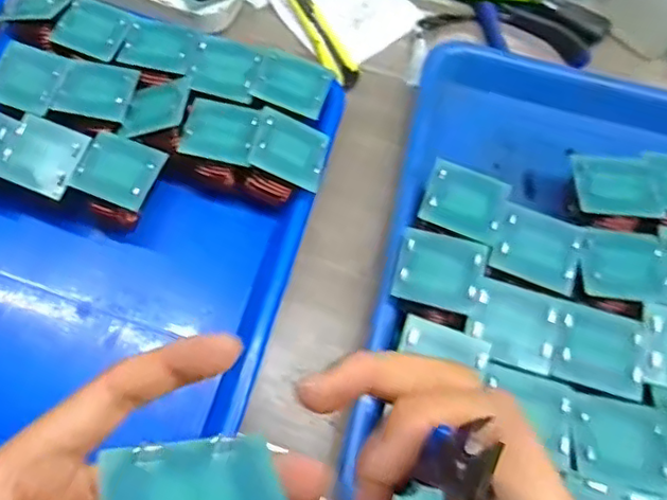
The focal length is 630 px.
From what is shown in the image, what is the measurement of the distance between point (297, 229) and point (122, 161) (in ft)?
0.383

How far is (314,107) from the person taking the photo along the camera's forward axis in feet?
1.326

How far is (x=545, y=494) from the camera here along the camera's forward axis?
160 mm

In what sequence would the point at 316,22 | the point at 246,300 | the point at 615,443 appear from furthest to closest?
the point at 316,22 → the point at 246,300 → the point at 615,443

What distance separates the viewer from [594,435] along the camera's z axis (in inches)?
13.91

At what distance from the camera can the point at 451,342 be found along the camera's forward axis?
35.8 centimetres

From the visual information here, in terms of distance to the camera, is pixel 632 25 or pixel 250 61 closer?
pixel 250 61

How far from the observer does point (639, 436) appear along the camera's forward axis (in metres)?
0.362

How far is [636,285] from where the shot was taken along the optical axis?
39.0 centimetres

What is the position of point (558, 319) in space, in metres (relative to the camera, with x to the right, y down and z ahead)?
(0.120, 0.037, 0.376)

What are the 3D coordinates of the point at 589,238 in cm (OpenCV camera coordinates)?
(14.6, -0.8, 39.8)

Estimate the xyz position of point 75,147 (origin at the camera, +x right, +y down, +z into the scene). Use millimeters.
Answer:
(-161, -64, 366)

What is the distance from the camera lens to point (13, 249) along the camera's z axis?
1.386 ft

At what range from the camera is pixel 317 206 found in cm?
45.0

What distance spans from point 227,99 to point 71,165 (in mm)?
110

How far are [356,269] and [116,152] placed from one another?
178 millimetres

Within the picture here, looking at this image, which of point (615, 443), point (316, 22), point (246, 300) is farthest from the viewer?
point (316, 22)

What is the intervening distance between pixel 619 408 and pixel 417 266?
12.4 centimetres

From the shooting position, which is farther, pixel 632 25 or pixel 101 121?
pixel 632 25

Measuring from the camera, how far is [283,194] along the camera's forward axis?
0.398m

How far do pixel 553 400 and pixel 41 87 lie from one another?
35.5 centimetres

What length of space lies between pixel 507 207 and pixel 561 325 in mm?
75

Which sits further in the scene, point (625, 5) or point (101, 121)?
point (625, 5)
